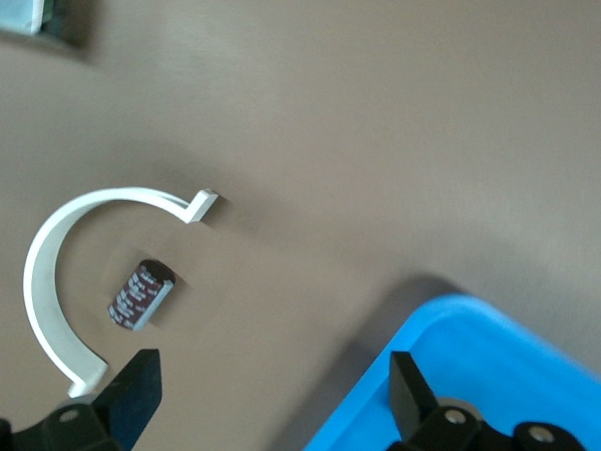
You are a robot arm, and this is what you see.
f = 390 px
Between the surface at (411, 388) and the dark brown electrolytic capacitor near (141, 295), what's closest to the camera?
The surface at (411, 388).

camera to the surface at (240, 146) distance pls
Around 0.282 metres.

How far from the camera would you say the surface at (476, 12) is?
Around 0.254 metres.

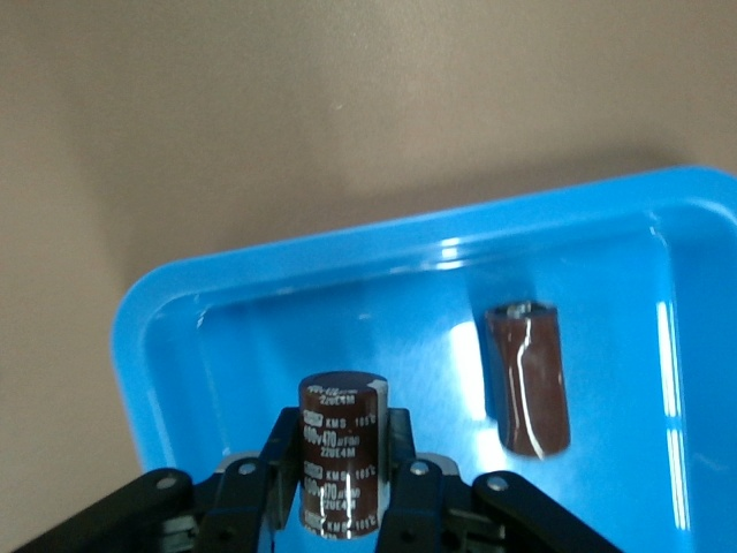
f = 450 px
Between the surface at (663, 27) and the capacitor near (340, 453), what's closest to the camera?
The capacitor near (340, 453).

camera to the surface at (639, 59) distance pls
Around 0.186 metres.

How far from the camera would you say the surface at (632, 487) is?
Around 0.213 metres.

